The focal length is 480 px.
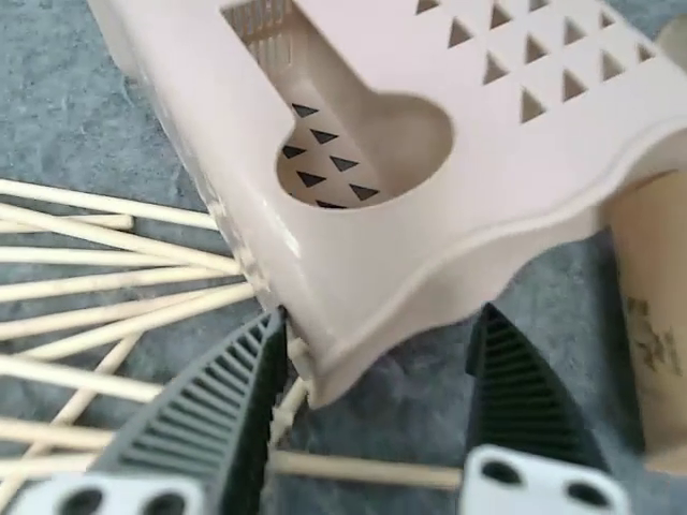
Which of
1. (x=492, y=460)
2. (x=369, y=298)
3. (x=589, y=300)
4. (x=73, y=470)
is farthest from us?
(x=589, y=300)

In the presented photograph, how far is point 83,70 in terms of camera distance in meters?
0.23

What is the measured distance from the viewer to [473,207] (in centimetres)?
12.3

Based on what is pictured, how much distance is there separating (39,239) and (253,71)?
0.380 ft

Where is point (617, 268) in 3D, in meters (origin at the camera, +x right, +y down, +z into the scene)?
(0.113, 0.004, 0.199)

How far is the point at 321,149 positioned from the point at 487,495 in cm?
16.4

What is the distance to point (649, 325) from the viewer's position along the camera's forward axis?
0.532ft

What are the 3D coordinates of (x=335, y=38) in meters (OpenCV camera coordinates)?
(-0.002, -0.066, 0.145)

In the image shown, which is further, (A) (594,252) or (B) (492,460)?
(A) (594,252)

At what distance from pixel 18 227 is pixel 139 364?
0.248ft

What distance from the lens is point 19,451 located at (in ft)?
0.52

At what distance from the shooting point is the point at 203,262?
0.606 feet

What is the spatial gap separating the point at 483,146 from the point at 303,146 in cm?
9.7

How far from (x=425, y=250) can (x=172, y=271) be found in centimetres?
10.7

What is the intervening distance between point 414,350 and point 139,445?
0.11 metres

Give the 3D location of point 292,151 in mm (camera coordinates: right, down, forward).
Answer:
(-21, -47, 208)

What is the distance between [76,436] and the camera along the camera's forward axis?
0.522 feet

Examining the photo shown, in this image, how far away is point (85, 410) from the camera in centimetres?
16.5

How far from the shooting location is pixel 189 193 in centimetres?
20.1

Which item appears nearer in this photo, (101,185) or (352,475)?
(352,475)

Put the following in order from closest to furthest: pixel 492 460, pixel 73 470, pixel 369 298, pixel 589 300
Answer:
pixel 492 460 → pixel 369 298 → pixel 73 470 → pixel 589 300

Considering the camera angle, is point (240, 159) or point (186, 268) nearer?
point (240, 159)

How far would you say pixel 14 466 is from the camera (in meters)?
0.15
